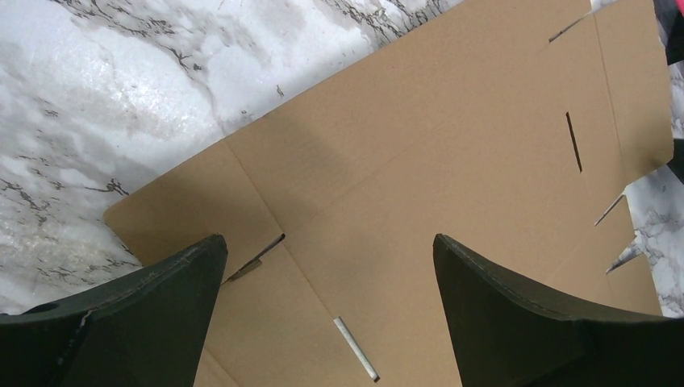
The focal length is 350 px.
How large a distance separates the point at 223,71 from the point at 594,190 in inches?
13.44

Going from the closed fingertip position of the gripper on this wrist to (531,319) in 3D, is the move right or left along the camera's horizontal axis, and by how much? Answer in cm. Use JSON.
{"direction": "right", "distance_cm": 4.6}

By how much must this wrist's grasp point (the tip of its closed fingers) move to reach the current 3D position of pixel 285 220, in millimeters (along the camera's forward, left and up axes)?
(33, 24, 7)

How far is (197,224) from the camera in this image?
0.527ft

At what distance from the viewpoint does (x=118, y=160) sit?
153mm

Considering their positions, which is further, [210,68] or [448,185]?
[448,185]

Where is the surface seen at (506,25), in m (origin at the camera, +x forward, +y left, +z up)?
(0.247, -0.115, 0.123)

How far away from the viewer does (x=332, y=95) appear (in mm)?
185

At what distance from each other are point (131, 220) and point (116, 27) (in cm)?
8.3

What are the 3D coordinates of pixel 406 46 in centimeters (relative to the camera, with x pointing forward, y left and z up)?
(20.5, -3.6, 8.9)

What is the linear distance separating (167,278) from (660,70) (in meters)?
0.47

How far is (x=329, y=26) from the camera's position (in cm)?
19.3

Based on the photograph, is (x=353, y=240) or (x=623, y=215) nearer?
(x=353, y=240)

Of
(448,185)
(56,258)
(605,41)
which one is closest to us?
(56,258)

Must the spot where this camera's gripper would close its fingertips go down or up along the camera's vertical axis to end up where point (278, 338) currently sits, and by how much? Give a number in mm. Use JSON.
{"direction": "down", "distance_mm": 58}

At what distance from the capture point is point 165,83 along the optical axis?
0.521ft

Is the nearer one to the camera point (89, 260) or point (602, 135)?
point (89, 260)

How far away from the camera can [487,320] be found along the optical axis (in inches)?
3.71

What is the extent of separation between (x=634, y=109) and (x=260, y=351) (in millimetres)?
402

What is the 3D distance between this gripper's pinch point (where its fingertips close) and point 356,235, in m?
0.06

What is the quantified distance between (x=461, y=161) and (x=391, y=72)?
8.1 cm

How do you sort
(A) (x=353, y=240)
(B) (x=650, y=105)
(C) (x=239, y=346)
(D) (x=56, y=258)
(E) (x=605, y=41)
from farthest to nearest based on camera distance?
1. (B) (x=650, y=105)
2. (E) (x=605, y=41)
3. (A) (x=353, y=240)
4. (C) (x=239, y=346)
5. (D) (x=56, y=258)

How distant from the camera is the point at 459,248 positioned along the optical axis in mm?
122

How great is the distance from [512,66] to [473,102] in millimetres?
50

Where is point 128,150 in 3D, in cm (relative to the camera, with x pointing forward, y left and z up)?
(15.4, 9.7, 2.1)

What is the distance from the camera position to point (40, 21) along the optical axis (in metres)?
0.14

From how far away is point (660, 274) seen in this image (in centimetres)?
41.4
